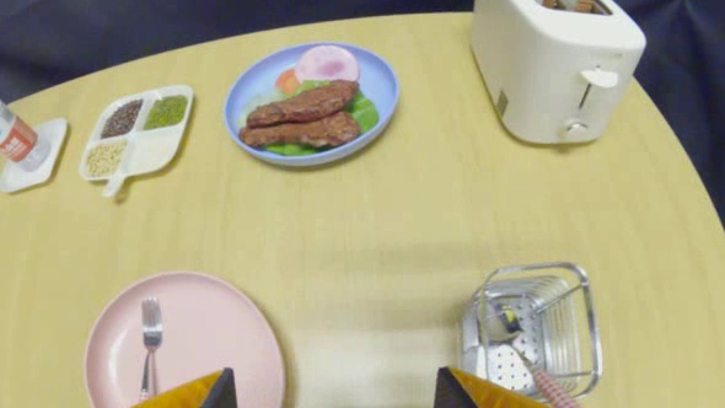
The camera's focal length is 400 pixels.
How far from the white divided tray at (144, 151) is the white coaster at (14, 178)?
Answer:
272 millimetres.
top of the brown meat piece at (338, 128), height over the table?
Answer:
39 millimetres.
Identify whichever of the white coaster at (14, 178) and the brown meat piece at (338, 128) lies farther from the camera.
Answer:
The white coaster.
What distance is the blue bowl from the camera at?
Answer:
449 millimetres.
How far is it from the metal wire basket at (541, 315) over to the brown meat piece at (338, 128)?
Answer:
279 millimetres.
